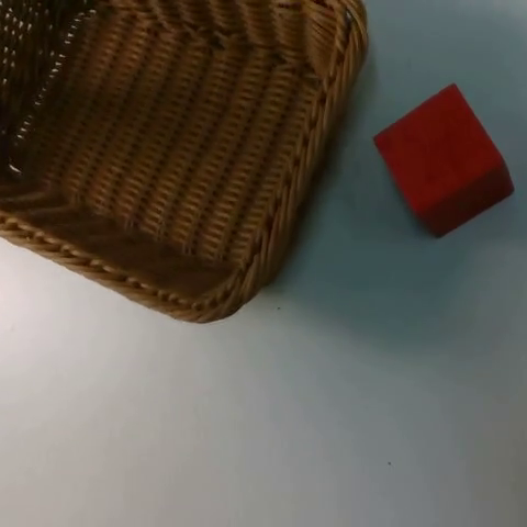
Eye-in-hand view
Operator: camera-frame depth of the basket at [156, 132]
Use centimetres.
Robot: It's roughly 44.8cm from the lens.
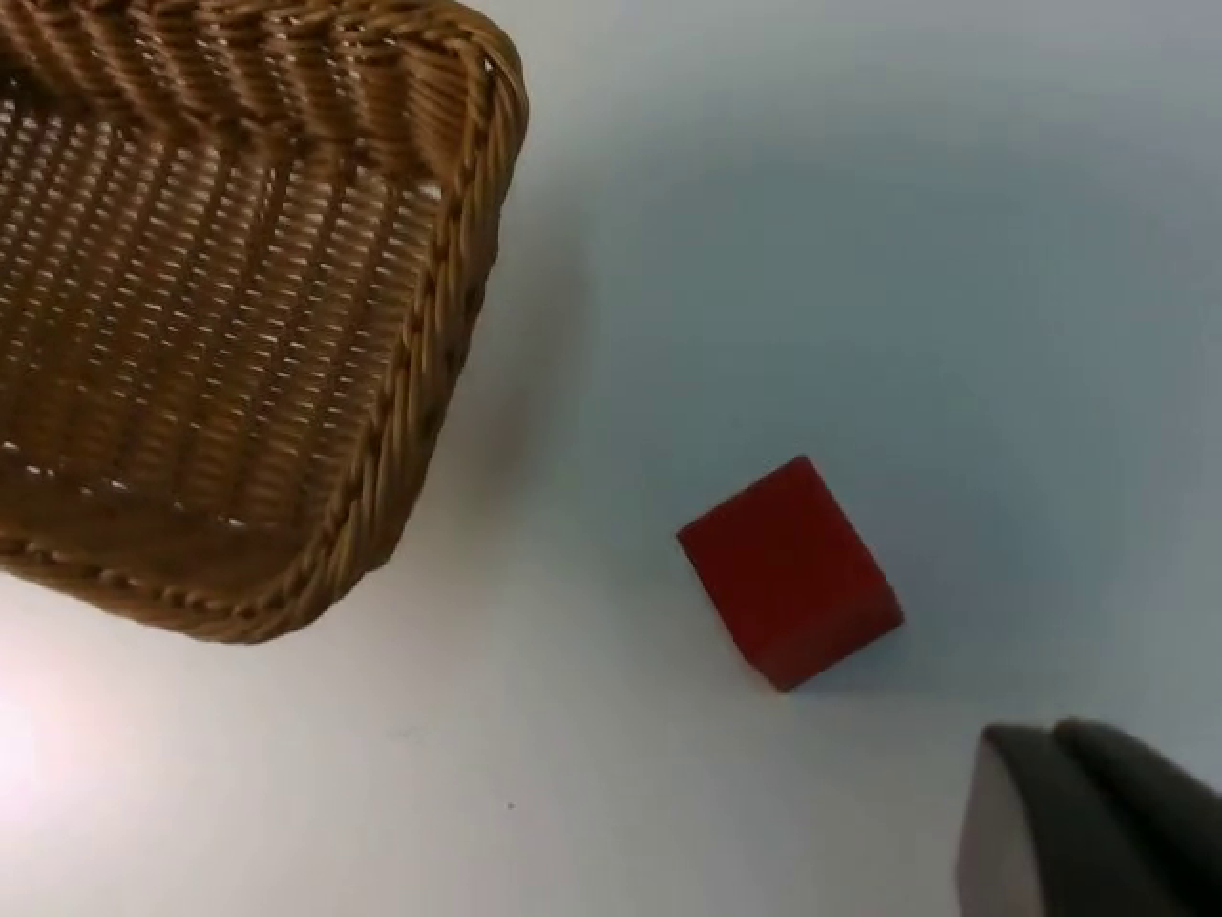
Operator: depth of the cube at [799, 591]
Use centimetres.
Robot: It's roughly 34.4cm from the lens.
